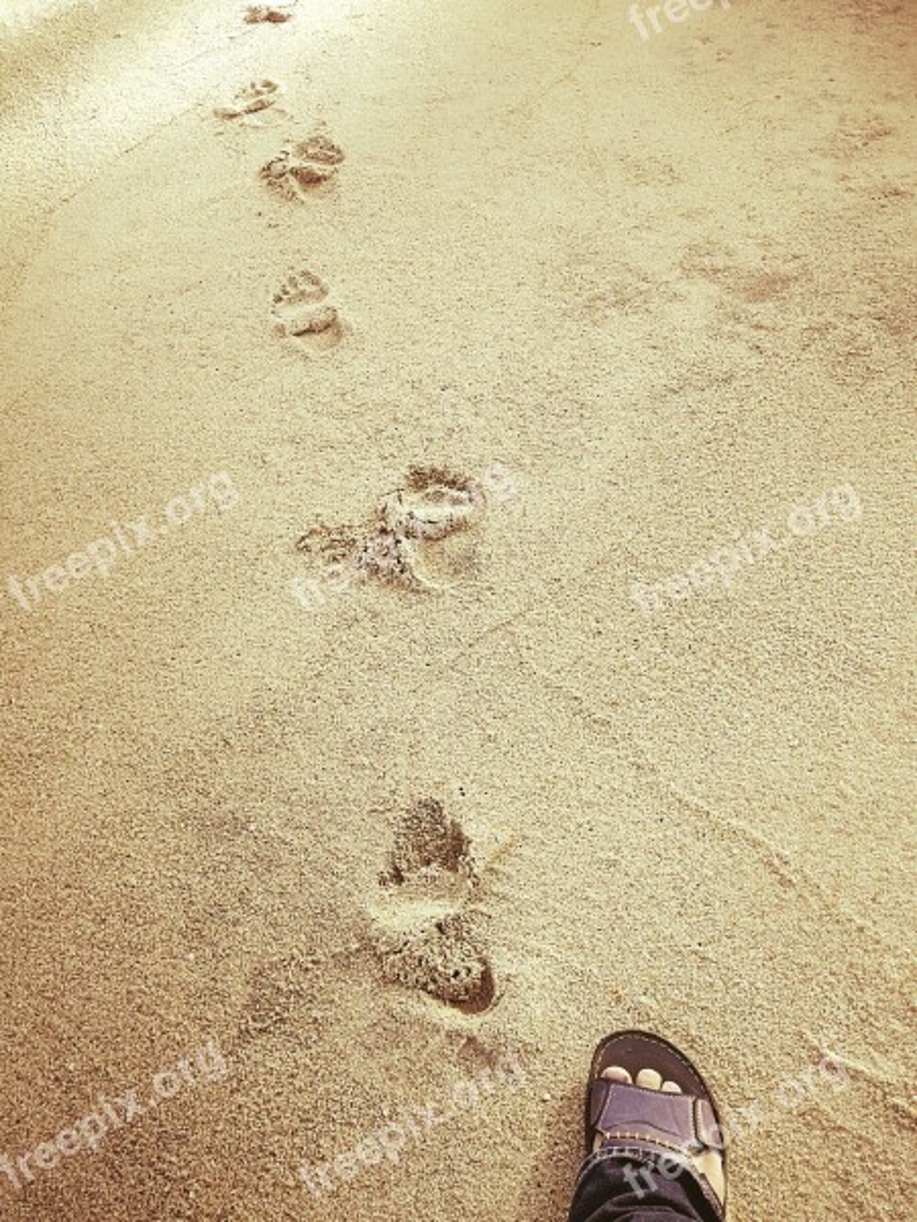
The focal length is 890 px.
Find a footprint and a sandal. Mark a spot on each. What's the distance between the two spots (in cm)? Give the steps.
Footprint: pixel (433, 913), depth: about 75.1 cm
Sandal: pixel (653, 1108), depth: about 69.6 cm
Gap across the image: about 21.9 cm
Depth gap = 75.1 - 69.6 = 5.5 cm
Total distance = sqrt(gap across the image^2 + depth gap^2) = sqrt(21.9^2 + 5.5^2) = 22.6 cm
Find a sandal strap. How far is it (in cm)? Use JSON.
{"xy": [653, 1119], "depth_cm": 69.7}
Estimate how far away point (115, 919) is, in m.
0.782
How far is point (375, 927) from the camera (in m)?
0.749
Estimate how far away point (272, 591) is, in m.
0.937
